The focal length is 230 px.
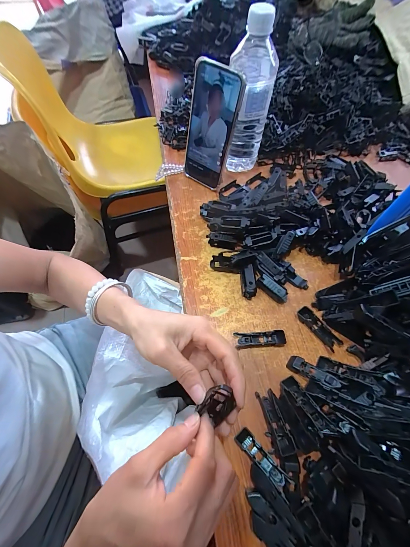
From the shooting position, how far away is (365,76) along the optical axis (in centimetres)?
54.7

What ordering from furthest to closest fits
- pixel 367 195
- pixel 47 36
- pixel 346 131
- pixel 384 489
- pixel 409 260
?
pixel 47 36 → pixel 346 131 → pixel 367 195 → pixel 409 260 → pixel 384 489

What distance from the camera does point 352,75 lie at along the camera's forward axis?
514 mm

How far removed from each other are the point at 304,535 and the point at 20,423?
0.982ft

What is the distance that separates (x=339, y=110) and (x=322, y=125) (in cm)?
4.0

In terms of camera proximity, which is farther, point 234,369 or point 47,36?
point 47,36

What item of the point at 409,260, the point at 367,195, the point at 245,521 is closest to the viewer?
the point at 245,521

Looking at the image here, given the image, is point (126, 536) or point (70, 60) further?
point (70, 60)

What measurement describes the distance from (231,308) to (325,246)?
17.7 centimetres

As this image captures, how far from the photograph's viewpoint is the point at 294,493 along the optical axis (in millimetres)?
235

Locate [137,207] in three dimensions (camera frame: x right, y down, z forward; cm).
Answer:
(-21.5, -20.4, 75.0)

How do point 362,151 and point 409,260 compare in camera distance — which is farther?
point 362,151

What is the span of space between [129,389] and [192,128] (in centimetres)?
47.3

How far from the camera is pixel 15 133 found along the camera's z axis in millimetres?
513

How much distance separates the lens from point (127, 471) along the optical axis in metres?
0.156

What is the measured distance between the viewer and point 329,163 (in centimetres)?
46.3

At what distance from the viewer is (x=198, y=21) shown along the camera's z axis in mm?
609

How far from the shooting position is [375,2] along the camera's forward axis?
1.795 ft

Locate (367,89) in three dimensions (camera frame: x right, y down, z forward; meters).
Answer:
(0.337, -0.378, 0.518)

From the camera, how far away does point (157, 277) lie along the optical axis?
453 millimetres

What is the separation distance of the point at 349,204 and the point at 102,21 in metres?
1.041

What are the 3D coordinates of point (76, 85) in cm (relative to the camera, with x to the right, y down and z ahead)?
(-48.2, -69.5, 91.0)

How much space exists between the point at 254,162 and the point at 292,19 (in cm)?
50.0
